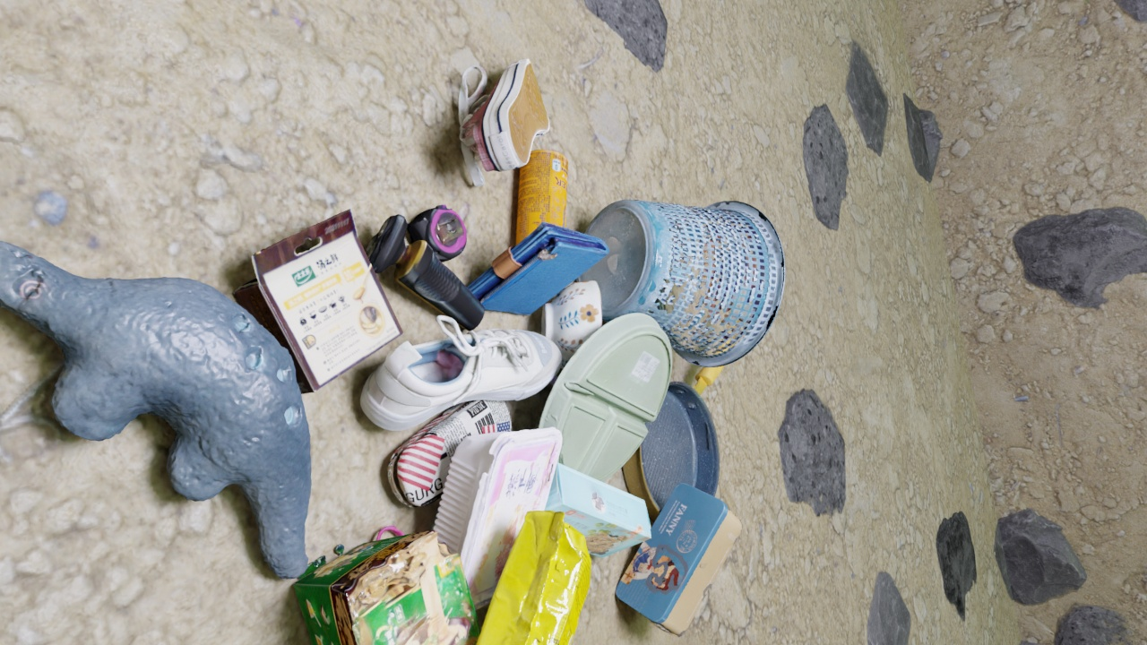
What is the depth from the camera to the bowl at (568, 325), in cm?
96.0
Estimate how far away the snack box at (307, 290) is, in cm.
71.8
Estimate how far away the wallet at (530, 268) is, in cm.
89.3
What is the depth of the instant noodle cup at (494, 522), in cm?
79.8
